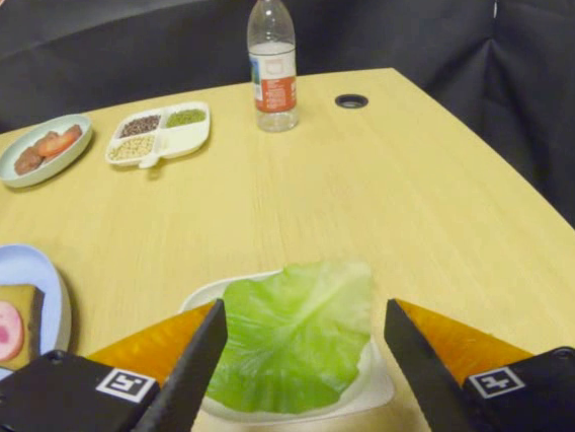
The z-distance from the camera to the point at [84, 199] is thirty-eight centimetres.
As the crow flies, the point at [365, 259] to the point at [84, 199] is thirty-six centimetres.
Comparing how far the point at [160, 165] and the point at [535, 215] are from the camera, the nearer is the point at [535, 215].
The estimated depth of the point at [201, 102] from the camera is fifty-two centimetres.
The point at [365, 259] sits twenty-nine centimetres from the camera.
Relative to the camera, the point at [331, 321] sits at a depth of twenty-two centimetres.
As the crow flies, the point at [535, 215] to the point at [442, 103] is sixty-six centimetres.
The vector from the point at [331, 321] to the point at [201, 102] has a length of forty-six centimetres.
